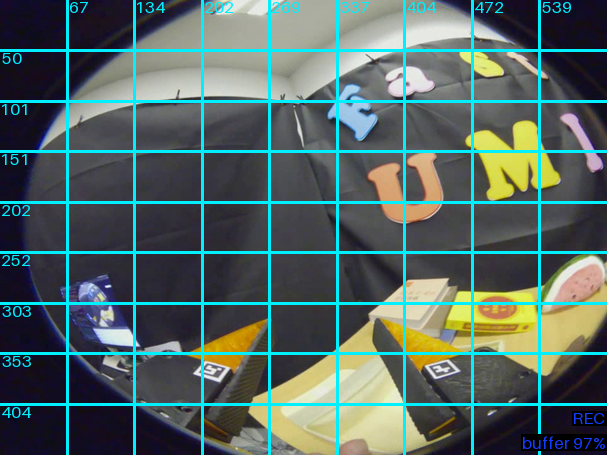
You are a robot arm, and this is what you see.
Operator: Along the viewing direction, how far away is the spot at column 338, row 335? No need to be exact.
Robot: 96 cm
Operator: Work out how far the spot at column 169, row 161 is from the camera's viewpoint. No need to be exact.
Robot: 70 cm
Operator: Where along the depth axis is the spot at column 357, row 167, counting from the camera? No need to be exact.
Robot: 94 cm
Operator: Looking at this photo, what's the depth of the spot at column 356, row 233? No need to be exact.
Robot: 97 cm
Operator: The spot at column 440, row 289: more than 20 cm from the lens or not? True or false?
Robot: true
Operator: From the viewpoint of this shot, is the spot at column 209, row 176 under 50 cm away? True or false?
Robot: false
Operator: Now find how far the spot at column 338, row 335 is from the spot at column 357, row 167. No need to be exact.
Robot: 103 cm
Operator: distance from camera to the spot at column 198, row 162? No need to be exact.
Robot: 78 cm
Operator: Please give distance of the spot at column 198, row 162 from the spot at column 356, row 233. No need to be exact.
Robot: 85 cm
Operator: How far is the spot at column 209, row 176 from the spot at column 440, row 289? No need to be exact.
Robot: 101 cm
